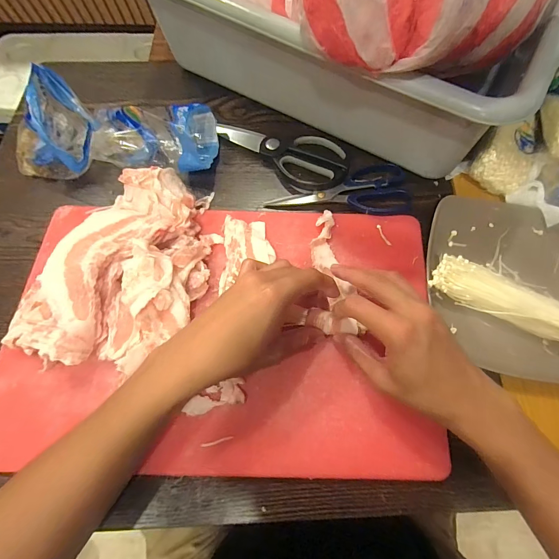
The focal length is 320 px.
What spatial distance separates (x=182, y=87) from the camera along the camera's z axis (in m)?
0.508

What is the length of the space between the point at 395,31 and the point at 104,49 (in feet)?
4.040

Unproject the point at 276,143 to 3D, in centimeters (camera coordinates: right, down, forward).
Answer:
(-0.2, -18.1, 42.1)

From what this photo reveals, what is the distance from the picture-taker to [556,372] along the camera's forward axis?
1.003ft

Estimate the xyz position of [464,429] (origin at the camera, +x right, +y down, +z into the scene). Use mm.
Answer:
(141, 113, 231)

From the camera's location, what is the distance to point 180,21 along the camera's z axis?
0.387 meters

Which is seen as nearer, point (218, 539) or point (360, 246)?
point (360, 246)

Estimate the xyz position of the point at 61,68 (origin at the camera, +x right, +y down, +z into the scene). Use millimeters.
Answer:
(-301, -296, 470)

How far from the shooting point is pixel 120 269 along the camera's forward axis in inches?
12.96

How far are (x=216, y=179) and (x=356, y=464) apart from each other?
360 millimetres

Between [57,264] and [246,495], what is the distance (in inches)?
10.60

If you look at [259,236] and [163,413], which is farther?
[259,236]

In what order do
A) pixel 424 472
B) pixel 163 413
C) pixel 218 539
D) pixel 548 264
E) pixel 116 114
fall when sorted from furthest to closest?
pixel 218 539 > pixel 116 114 > pixel 548 264 > pixel 424 472 > pixel 163 413

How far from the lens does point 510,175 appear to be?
35.4 cm

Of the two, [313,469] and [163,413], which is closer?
[163,413]

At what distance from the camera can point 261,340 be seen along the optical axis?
25.7 cm

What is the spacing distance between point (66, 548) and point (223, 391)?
5.67 inches

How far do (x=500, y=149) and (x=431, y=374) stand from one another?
0.945 ft

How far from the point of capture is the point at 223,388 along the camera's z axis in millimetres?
312

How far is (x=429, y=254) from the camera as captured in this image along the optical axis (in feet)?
1.144

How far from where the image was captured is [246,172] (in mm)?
422

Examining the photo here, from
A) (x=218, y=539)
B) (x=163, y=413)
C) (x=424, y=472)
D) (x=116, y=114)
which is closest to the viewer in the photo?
(x=163, y=413)

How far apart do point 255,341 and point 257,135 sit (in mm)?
299
